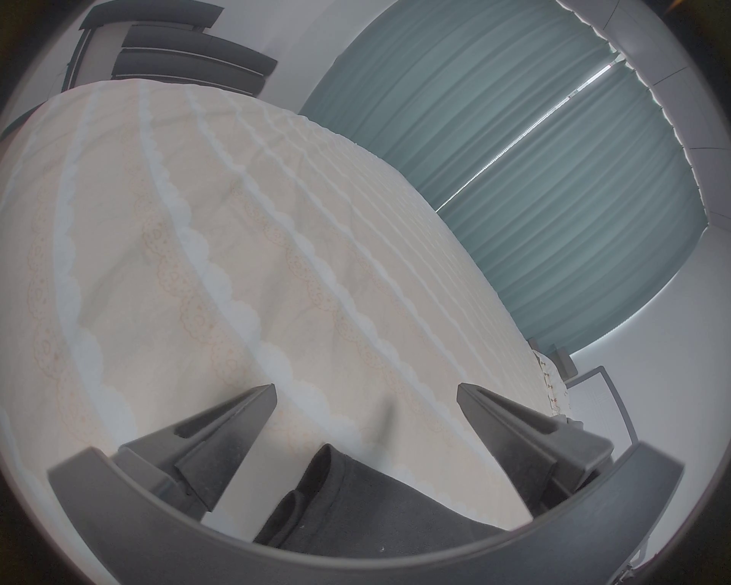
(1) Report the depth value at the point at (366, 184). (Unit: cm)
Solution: 39.7 cm
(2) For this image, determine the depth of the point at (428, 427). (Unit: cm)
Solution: 14.1 cm
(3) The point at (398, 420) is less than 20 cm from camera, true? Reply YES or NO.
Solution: YES
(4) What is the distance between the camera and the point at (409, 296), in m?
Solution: 0.237 m
